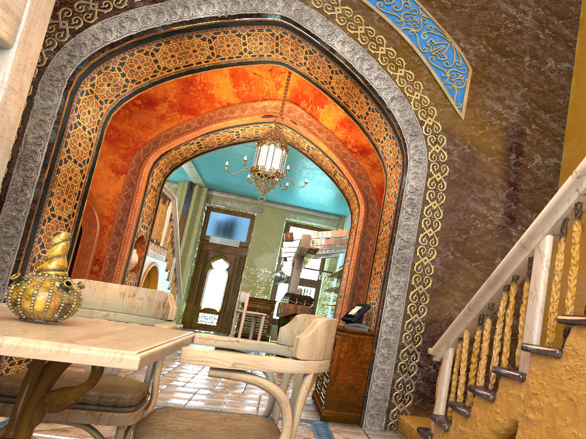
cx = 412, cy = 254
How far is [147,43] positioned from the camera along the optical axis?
5317 millimetres

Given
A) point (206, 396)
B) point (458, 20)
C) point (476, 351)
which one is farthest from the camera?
point (458, 20)

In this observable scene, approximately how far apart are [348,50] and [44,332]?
491cm

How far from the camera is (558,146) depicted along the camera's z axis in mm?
6414

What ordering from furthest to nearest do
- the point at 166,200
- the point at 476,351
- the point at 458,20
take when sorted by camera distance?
the point at 166,200 → the point at 458,20 → the point at 476,351

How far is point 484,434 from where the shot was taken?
3.45m

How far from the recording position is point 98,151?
593 cm

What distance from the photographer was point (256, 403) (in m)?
5.80

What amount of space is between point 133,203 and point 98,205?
524 mm

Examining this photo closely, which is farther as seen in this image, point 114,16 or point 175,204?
point 175,204

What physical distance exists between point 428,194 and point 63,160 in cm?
394

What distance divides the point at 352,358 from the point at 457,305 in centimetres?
138

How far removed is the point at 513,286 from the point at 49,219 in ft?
15.8

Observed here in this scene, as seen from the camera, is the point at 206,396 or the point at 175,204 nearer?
the point at 206,396

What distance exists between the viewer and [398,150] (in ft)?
19.9

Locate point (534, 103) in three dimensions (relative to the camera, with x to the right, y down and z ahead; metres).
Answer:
(1.59, -1.98, 6.38)

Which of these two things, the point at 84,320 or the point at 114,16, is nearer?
the point at 84,320

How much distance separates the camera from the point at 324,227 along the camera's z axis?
16.6 metres

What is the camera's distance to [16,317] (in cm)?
182

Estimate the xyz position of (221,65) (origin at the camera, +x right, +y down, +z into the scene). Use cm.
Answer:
(-251, -247, 636)

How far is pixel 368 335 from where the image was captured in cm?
558

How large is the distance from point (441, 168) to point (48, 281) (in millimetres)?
4665

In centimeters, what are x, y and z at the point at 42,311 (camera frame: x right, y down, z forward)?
(-127, 20, 169)
